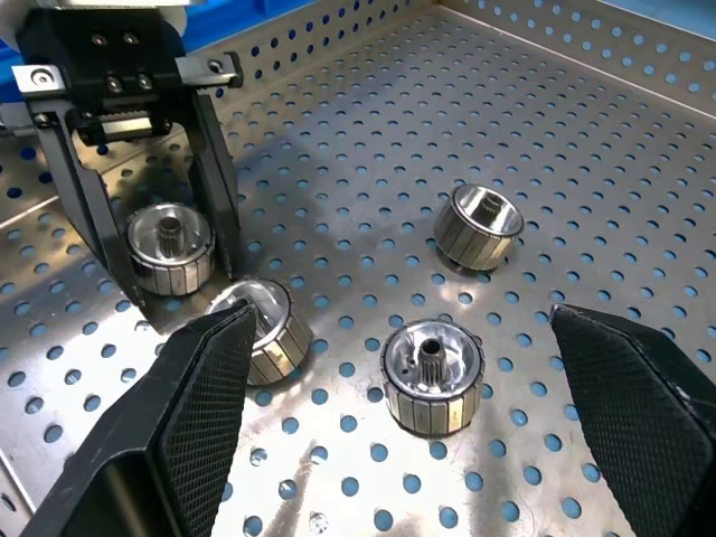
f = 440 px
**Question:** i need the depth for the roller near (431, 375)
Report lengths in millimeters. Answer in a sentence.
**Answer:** From the viewpoint of this photo, the roller near (431, 375) is 151 mm away.

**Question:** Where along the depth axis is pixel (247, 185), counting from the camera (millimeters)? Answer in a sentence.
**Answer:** The estimated depth of pixel (247, 185) from the camera is 234 mm.

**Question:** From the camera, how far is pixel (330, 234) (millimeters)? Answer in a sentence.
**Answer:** Along the camera's viewing axis, pixel (330, 234) is 217 mm out.

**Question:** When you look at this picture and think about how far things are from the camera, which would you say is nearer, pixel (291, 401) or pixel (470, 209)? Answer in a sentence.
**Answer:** Pixel (291, 401) and pixel (470, 209) differ in depth, and the closer of them is pixel (291, 401).

